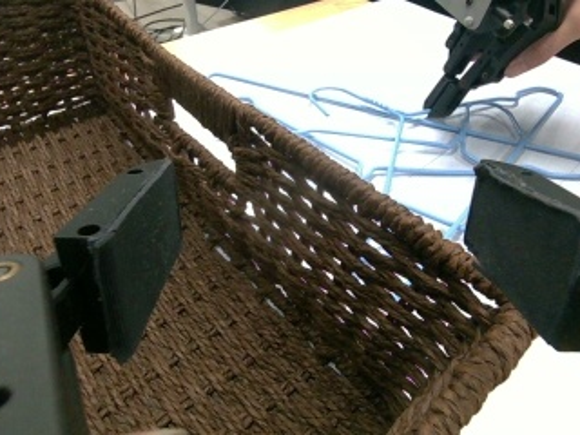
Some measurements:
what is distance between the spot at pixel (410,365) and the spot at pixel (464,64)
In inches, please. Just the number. 12.3
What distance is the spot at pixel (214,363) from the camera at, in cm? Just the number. 21.3
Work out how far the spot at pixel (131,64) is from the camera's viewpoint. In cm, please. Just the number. 27.2
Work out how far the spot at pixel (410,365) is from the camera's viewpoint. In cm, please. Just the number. 16.3
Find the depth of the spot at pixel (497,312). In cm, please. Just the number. 11.3
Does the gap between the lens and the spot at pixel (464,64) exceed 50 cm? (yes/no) No
